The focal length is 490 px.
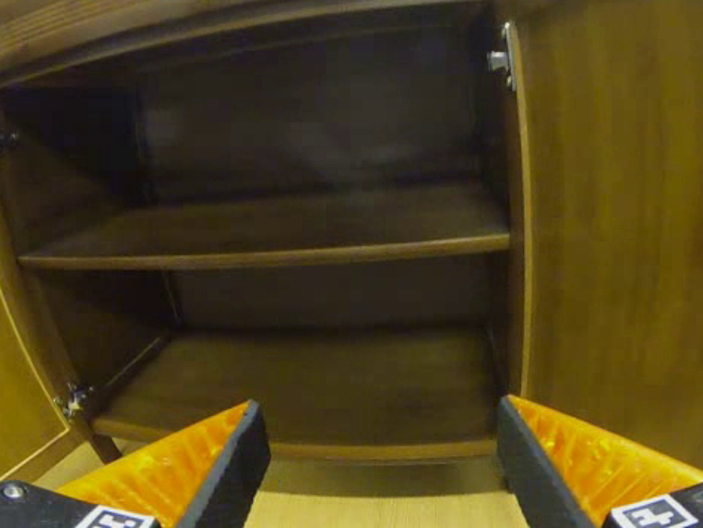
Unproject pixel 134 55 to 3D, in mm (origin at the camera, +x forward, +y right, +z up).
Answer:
(385, -215, 218)

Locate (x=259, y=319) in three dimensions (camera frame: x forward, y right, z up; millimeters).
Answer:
(841, -163, -116)

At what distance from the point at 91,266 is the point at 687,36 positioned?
0.510m

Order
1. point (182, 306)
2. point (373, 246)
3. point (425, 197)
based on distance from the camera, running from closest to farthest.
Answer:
point (373, 246), point (425, 197), point (182, 306)

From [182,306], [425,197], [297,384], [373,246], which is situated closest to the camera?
[373,246]

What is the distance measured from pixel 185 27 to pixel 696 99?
0.360 meters

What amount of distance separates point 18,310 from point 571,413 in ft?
1.860

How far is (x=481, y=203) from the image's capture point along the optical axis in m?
0.466

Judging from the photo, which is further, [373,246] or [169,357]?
[169,357]

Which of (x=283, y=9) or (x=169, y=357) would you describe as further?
(x=169, y=357)

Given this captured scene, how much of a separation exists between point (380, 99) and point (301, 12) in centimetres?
33.8

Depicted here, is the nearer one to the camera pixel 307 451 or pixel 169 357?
pixel 307 451

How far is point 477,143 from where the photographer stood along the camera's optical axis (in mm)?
620

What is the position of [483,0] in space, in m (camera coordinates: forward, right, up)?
(0.297, 0.099, 0.221)

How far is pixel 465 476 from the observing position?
0.556 m

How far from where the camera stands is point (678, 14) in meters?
0.113

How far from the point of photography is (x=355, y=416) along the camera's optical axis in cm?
57.7

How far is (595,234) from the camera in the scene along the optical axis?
0.229 m

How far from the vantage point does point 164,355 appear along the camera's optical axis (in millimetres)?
762

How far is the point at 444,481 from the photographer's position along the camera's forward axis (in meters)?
0.557

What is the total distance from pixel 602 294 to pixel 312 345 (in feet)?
1.933

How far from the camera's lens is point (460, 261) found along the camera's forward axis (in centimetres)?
74.8

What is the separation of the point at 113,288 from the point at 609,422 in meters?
0.677
